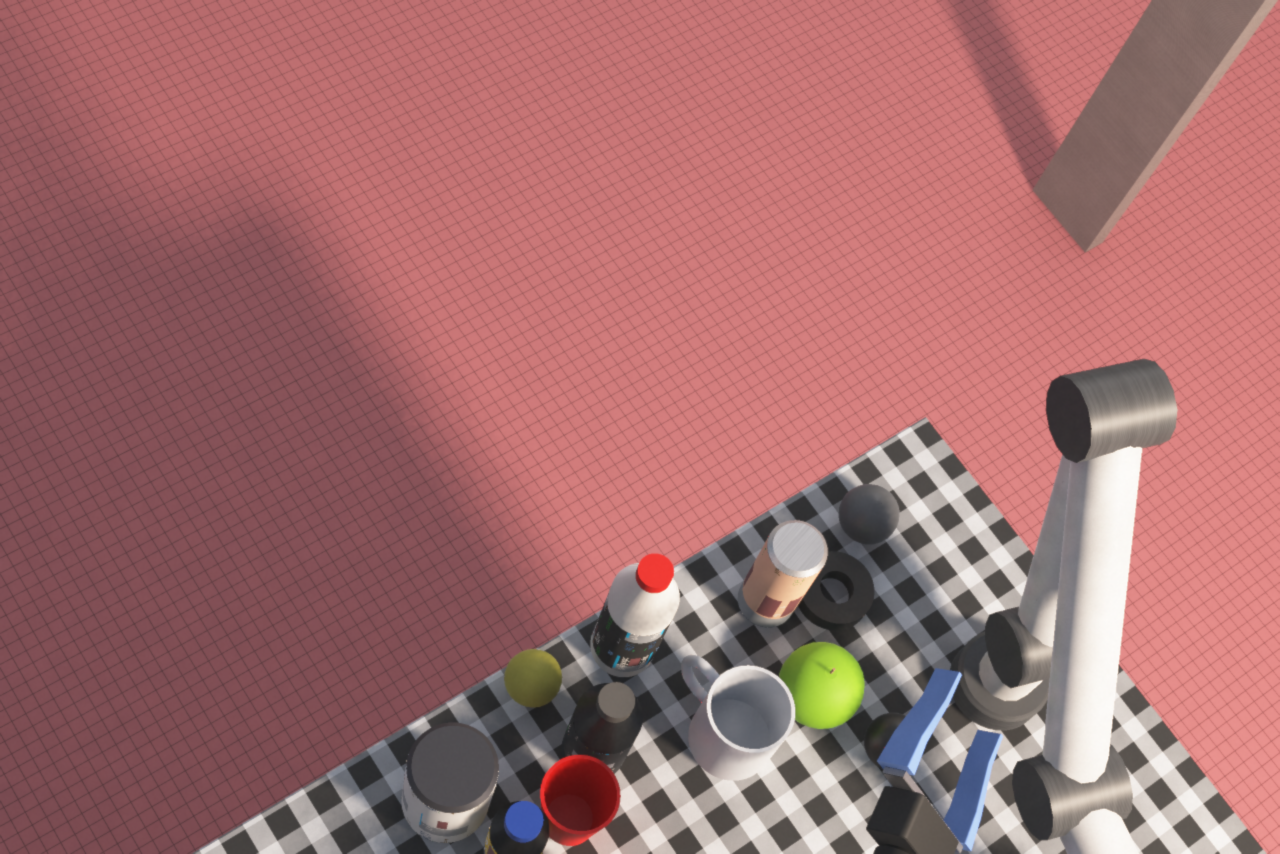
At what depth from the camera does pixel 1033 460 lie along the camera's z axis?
2808 mm

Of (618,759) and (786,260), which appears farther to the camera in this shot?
(786,260)

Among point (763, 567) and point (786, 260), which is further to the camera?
point (786, 260)

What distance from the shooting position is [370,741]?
2.451 metres

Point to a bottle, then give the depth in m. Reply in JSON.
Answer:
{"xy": [604, 724], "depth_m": 1.457}

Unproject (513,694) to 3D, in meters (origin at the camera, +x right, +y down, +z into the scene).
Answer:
(-0.109, 0.231, 1.550)

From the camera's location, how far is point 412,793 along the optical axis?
1430mm

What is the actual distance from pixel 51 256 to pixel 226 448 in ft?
1.360

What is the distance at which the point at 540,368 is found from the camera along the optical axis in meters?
2.745

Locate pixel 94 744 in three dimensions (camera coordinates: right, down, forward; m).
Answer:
(-0.726, 0.423, 2.392)

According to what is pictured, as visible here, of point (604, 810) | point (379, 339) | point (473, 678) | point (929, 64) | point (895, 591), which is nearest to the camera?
point (604, 810)

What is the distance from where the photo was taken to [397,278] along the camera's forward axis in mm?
2775

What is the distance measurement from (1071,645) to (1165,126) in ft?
4.923

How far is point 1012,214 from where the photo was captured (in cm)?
301.2

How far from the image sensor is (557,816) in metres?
1.536

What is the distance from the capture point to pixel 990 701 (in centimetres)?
161.1

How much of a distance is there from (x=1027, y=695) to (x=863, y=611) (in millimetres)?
164

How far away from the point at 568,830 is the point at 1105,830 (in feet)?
1.411
